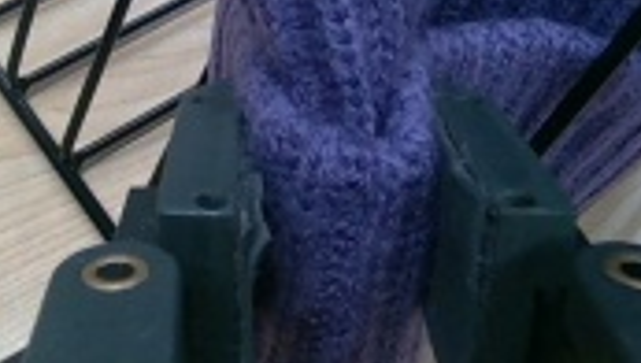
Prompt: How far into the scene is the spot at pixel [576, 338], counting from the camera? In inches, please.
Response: around 2.7 inches

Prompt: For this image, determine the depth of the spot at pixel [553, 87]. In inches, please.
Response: around 4.3 inches

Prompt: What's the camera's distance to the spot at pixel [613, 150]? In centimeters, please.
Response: around 13.2 centimeters

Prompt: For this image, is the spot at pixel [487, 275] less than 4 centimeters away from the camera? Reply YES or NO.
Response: NO

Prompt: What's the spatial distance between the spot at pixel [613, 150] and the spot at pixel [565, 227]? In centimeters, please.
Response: around 6.2 centimeters

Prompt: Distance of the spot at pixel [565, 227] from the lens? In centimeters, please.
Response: around 7.5 centimeters

